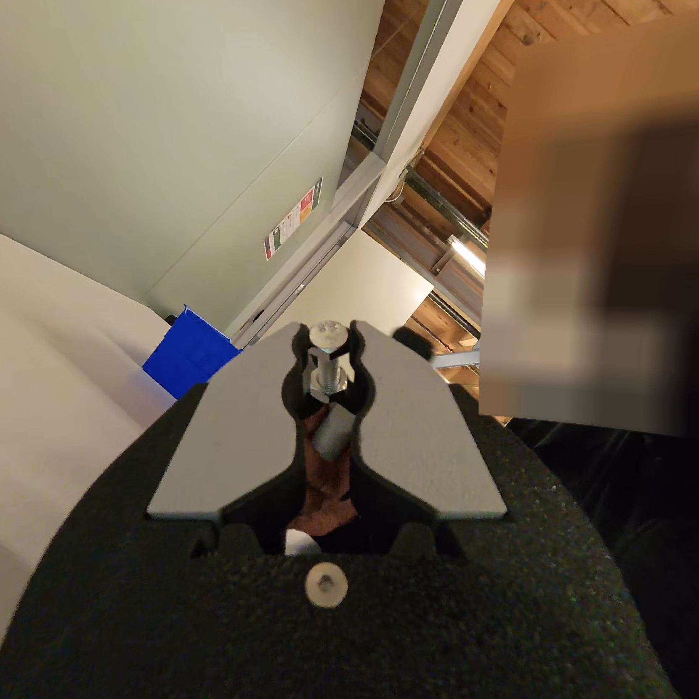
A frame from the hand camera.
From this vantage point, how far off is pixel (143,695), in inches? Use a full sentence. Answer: The distance from the camera to pixel (143,695) is 1.5 in.
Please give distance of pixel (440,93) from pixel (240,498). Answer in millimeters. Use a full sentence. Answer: Pixel (440,93) and pixel (240,498) sit about 2740 mm from each other.
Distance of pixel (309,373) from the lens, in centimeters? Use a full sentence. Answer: The range from the camera to pixel (309,373) is 16.8 cm.
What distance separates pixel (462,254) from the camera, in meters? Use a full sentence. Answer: The distance from the camera to pixel (462,254) is 2.676 m.
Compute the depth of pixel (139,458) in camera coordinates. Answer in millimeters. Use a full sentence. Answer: From where the picture was taken, pixel (139,458) is about 70 mm away.
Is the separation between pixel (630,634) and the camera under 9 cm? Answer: Yep
